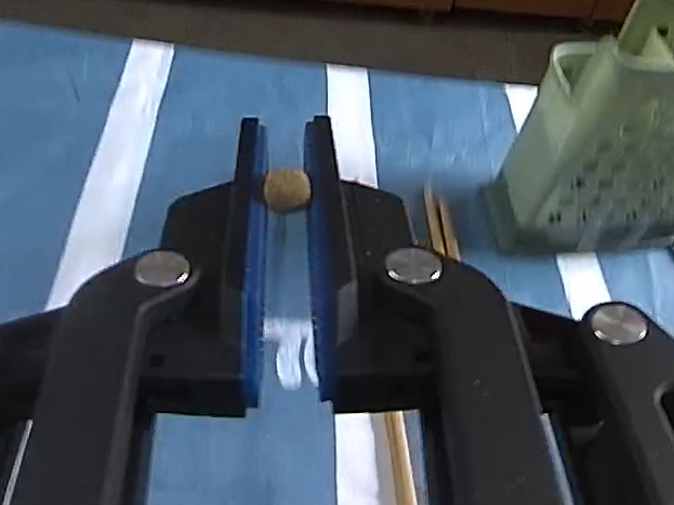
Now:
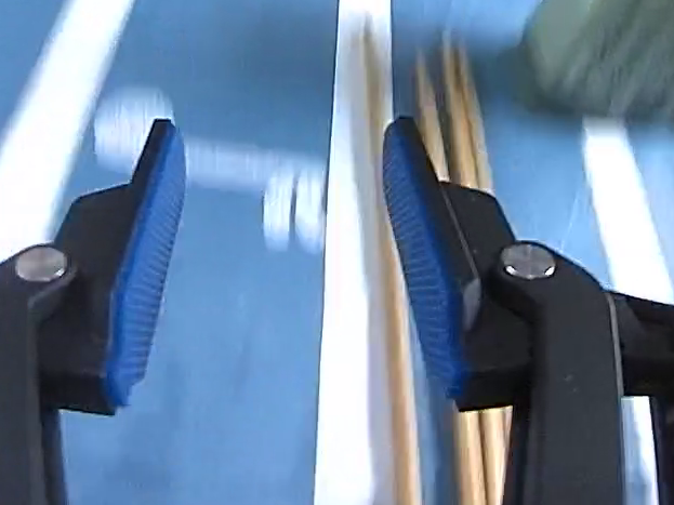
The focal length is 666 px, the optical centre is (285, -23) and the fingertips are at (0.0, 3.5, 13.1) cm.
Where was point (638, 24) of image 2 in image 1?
[604, 166]
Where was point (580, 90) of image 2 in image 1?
[554, 226]
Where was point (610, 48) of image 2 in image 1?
[579, 188]
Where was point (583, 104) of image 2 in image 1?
[557, 241]
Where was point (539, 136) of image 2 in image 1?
[518, 271]
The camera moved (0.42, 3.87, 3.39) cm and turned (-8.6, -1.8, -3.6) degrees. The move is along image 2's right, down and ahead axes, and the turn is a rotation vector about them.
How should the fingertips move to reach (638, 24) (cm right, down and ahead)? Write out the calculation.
Match in image 1: (604, 166)
Lens distortion: too large to triangulate
Estimated depth ≈ 27.1 cm
Right of the camera ≈ 16.0 cm
Down from the camera ≈ 2.1 cm
Offset = (right, down, depth) - fingertips = (16.0, 2.1, 27.1) - (0.0, 3.5, 13.1) = (16.0, -1.4, 14.0) cm
Between the fingers? no
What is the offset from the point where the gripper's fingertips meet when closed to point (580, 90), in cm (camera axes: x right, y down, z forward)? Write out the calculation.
Match in image 1: (554, 226)
Lens distortion: too large to triangulate
Estimated depth ≈ 30.2 cm
Right of the camera ≈ 14.5 cm
Down from the camera ≈ 5.6 cm
Offset = (right, down, depth) - fingertips = (14.5, 5.6, 30.2) - (0.0, 3.5, 13.1) = (14.5, 2.1, 17.1) cm
Between the fingers? no
